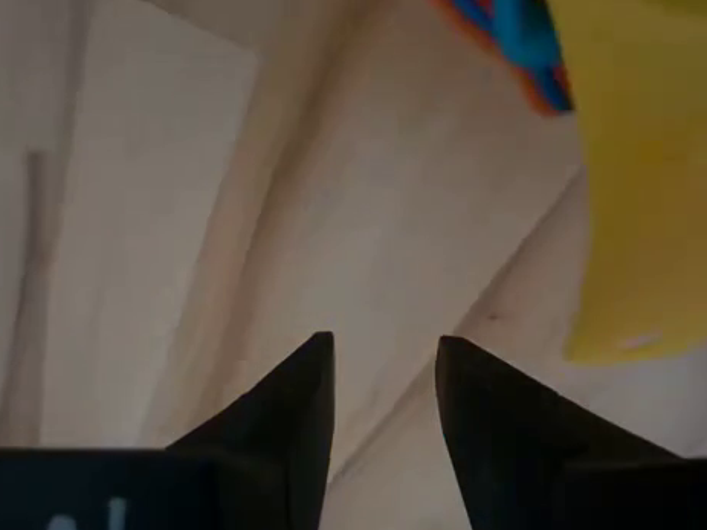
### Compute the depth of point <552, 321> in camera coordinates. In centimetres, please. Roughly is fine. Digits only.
18

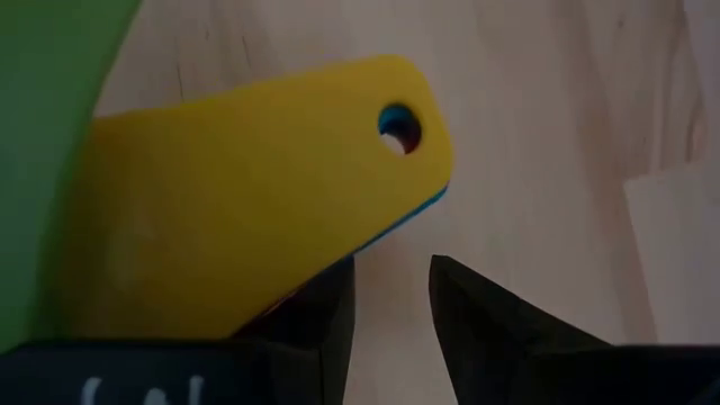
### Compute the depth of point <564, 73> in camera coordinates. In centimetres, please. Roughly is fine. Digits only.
14

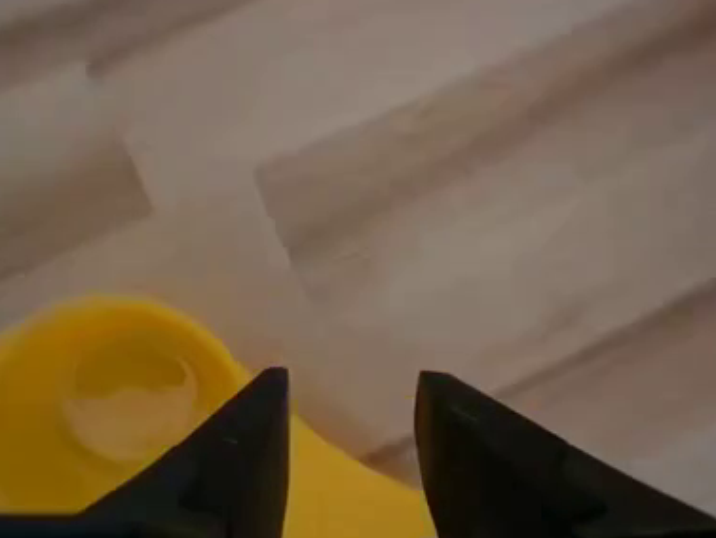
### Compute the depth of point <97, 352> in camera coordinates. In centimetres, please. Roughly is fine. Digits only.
15

